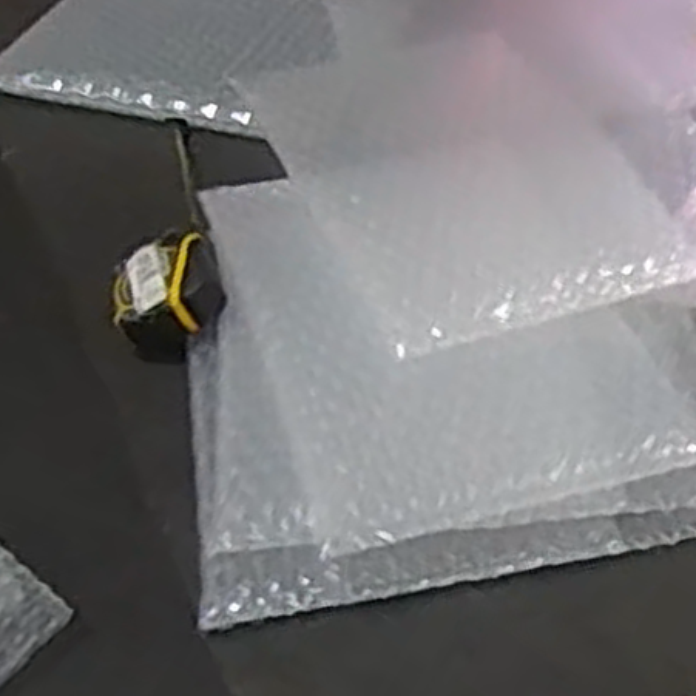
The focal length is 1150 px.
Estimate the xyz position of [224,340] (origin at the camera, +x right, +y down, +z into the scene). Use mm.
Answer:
(-61, -4, 573)

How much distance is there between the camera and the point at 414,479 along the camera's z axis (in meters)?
0.478

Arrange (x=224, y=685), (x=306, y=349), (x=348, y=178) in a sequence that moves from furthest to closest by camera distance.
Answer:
(x=348, y=178) → (x=306, y=349) → (x=224, y=685)

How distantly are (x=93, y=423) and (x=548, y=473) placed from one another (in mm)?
232

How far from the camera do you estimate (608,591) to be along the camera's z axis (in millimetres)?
473

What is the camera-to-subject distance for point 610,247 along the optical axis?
0.563 m

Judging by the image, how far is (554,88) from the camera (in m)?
0.684

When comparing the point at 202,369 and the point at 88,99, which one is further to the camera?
the point at 88,99

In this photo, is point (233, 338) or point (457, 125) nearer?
point (233, 338)

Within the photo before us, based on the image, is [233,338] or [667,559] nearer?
[667,559]

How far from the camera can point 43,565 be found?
507 mm

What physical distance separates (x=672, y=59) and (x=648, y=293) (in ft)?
0.689

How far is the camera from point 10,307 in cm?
63.2

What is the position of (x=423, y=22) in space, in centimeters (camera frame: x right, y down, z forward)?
(5.2, -22.4, 78.1)

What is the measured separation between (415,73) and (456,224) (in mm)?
175

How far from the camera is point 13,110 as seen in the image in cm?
76.8

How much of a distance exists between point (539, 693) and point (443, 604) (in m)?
0.054

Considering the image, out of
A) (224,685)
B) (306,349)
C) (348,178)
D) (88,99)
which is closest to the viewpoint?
(224,685)

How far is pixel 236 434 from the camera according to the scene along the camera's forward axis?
1.731 feet

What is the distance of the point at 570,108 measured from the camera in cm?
66.4

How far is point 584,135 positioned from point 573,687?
1.063 feet

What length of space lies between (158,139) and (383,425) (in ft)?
0.970

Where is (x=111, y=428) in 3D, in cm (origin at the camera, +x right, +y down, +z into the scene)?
(-11.6, 3.9, 57.5)
